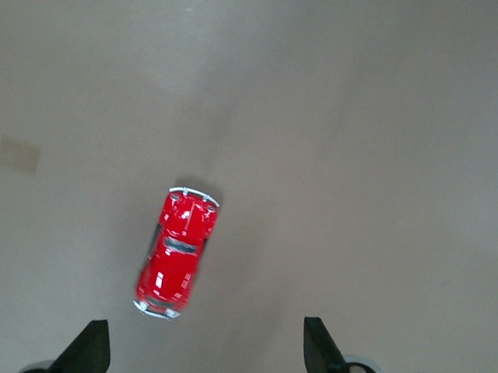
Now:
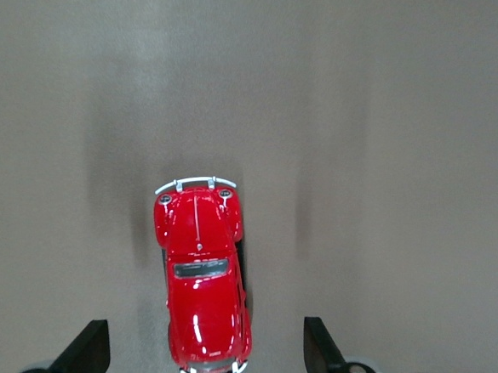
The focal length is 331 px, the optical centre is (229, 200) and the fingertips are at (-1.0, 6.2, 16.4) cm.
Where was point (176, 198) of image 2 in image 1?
[181, 199]
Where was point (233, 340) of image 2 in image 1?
[177, 295]
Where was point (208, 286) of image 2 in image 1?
[178, 258]
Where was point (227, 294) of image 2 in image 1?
[186, 267]
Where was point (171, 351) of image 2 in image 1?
[139, 287]
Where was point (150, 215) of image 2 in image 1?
[160, 201]
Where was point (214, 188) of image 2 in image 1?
[206, 202]
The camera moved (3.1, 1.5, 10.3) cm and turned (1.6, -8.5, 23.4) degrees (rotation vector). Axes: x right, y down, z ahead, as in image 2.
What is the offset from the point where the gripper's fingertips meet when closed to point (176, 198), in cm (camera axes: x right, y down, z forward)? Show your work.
Same point in image 1: (181, 199)
Lens distortion: small
Without the rotation = (181, 199) rotated by (-1.6, 8.5, -23.4) degrees = (234, 217)
Parallax in x = 234 - 176 = 58 px
Pixels from centre = 234 - 229 = 5 px
Depth = (focal length · move right - pixels from centre · move ahead) / parallax = (331 · 3.1 - 5 · 10.3) / 58 = (1026.1 - 51.5) / 58 = 974.6 / 58 = 16.8 cm
Right of the camera = (x - centre x) · depth / focal length = (176 - 229) · 16.8 / 331 = -2.7 cm
Down from the camera = (y - centre y) · depth / focal length = (198 - 200) · 16.8 / 331 = -0.1 cm
From the fingertips = (right, down, depth) - fingertips = (-2.7, -0.1, 16.8) - (-1.0, 6.2, 16.4) = (-1.7, -6.3, 0.4) cm
Between the fingers? no
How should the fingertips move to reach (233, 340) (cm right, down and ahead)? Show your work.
Same point in image 1: (177, 295)
Lens distortion: small
Without the rotation = (177, 295) rotated by (-1.6, 8.5, -23.4) degrees = (269, 308)
Parallax in x = 269 - 233 = 36 px
Pixels from centre = 269 - 229 = 40 px
Depth = (focal length · move right - pixels from centre · move ahead) / parallax = (331 · 3.1 - 40 · 10.3) / 36 = (1026.1 - 412) / 36 = 614.1 / 36 = 17.1 cm
Right of the camera = (x - centre x) · depth / focal length = (233 - 229) · 17.1 / 331 = 0.2 cm
Down from the camera = (y - centre y) · depth / focal length = (340 - 200) · 17.1 / 331 = 7.2 cm
From the fingertips = (right, down, depth) - fingertips = (0.2, 7.2, 17.1) - (-1.0, 6.2, 16.4) = (1.2, 1.0, 0.7) cm
Between the fingers? maybe
